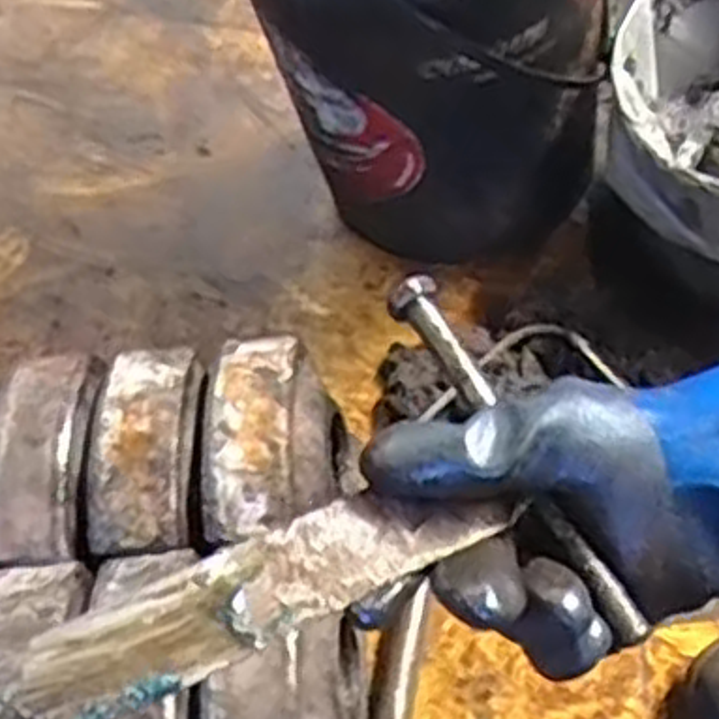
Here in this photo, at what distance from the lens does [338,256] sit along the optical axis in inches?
46.20

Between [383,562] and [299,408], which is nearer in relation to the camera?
[383,562]

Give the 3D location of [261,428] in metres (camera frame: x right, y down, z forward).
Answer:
(-0.067, 0.050, 0.817)

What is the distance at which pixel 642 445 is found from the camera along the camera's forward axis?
369mm

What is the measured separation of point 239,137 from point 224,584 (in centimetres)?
96.1

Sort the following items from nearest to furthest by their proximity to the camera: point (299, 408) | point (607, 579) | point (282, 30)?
1. point (607, 579)
2. point (299, 408)
3. point (282, 30)

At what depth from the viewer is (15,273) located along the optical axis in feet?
4.021

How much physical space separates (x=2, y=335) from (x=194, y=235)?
0.209 meters

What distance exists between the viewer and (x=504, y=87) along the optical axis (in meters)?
0.938

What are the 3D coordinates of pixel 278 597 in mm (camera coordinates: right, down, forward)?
(-26, 79, 379)

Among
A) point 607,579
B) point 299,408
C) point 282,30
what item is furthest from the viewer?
point 282,30

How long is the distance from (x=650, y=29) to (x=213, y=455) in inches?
23.56

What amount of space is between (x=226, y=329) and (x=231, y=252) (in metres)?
0.097

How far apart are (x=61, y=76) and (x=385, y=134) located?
20.96 inches

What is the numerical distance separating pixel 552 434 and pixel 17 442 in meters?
0.575

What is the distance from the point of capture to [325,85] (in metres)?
0.972

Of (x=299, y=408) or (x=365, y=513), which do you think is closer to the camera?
(x=365, y=513)

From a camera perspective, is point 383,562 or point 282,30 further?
point 282,30

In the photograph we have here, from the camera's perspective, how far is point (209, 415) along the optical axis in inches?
33.06

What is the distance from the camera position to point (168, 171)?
4.176ft

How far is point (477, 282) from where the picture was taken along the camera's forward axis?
1108 millimetres

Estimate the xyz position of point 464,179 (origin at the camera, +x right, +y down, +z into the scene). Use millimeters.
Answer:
(96, -161, 1042)

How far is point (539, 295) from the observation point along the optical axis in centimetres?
102.7
